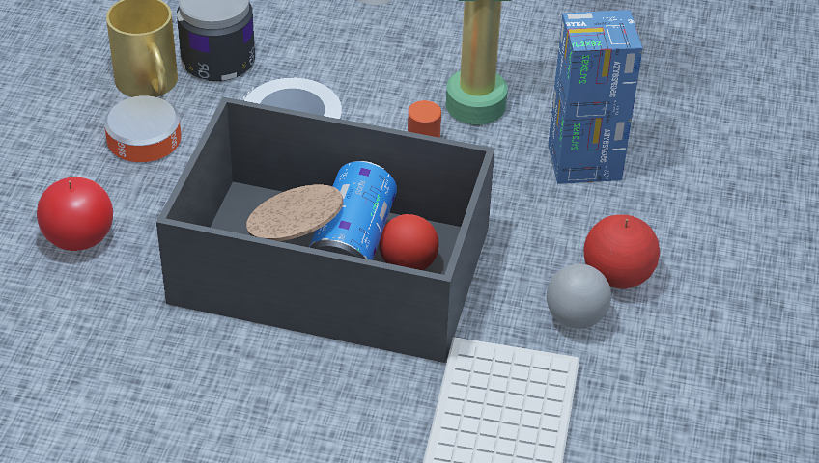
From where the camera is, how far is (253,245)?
160.2 cm

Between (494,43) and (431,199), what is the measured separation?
208 millimetres

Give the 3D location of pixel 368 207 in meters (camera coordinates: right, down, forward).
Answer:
(-0.042, -0.024, 1.681)

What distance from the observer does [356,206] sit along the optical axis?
1676mm

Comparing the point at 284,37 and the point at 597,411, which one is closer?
the point at 597,411

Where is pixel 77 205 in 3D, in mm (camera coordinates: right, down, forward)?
(-347, -27, 1702)

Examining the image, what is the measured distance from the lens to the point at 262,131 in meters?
1.76

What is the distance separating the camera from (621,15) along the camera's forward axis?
5.748 ft

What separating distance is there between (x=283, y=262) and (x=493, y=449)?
276 millimetres

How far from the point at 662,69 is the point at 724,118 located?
11.0 cm

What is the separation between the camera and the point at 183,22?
1.91 meters

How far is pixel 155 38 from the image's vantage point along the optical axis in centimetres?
187.6

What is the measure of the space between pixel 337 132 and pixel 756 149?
505 mm

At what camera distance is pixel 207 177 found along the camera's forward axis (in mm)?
1730

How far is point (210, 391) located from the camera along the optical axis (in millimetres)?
1618

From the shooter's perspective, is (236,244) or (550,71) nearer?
(236,244)

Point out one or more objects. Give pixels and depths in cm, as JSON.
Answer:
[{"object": "coaster", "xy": [295, 212], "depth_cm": 167.4}, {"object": "box", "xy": [594, 95], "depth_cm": 175.5}]

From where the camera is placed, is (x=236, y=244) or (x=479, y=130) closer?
(x=236, y=244)
